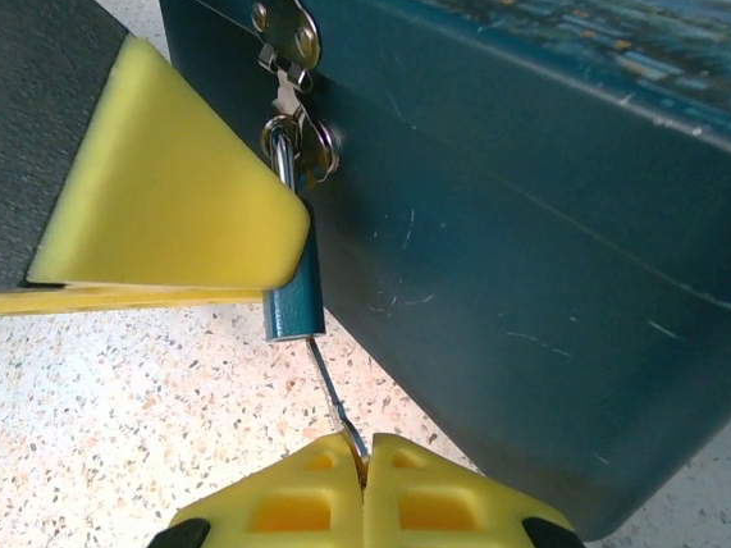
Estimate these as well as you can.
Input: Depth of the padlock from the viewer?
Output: 8.7 centimetres.
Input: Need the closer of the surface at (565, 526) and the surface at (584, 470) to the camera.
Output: The surface at (565, 526).
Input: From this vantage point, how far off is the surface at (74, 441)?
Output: 20.7 centimetres.
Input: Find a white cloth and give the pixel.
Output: Not found.
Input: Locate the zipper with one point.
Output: Not in this picture.
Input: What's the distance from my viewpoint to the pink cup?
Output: No pink cup in view.
